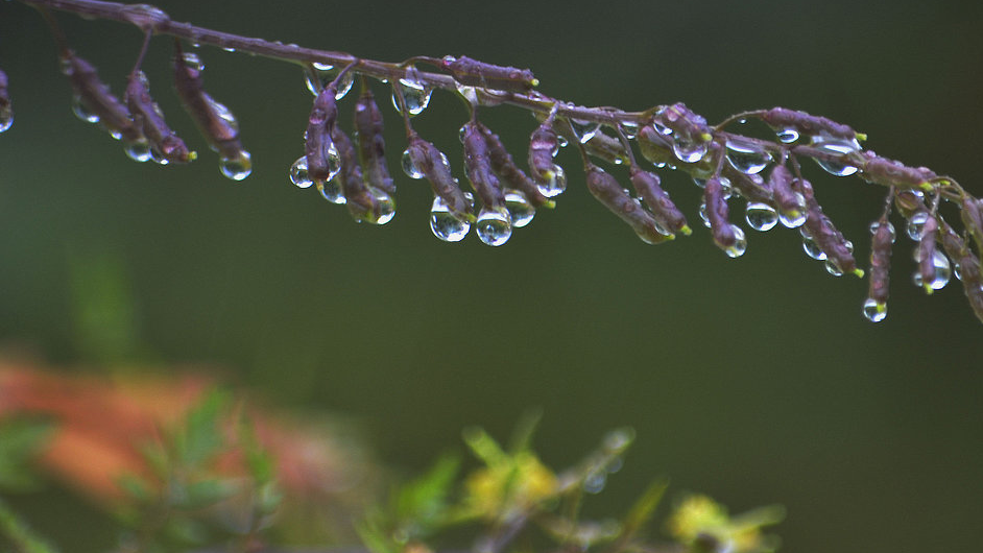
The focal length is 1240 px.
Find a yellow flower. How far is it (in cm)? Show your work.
Pixel: (509, 485)
Endpoints: (468, 497), (553, 475)
Apparent size = sqrt((553 - 468)**2 + (497 - 475)**2) = 88 px
True size ~ 1.3 cm
Distance = focal length * true size / apparent size = 1240 * 1.3 / 88 = 18.3 cm
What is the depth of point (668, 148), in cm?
11.3
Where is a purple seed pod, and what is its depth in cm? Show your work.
Pixel: (209, 116)
Endpoints: (176, 41), (244, 177)
Apparent size = sqrt((244 - 176)**2 + (177 - 41)**2) = 152 px
True size ~ 1.4 cm
Distance = focal length * true size / apparent size = 1240 * 1.4 / 152 = 11.4 cm
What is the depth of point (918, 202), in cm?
11.8
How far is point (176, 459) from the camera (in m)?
0.176
